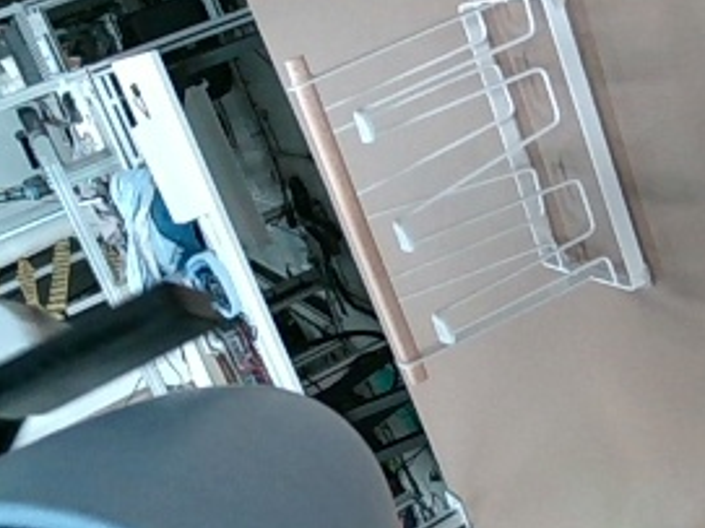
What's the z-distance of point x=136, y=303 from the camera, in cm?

22.0

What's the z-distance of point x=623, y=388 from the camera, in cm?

82.7

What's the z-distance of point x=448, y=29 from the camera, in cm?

82.7

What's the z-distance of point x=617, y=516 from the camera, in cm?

95.2

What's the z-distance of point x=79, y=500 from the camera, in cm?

11.9

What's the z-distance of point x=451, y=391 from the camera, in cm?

126.2

